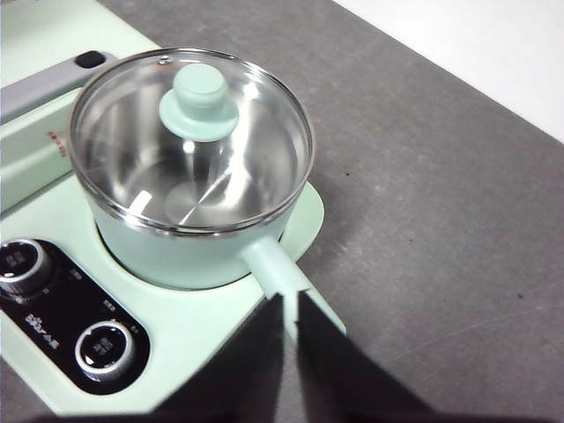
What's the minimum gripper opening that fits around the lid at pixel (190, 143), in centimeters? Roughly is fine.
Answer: 15 centimeters or so.
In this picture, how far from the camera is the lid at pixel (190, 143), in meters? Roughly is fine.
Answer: 0.26 meters or so.
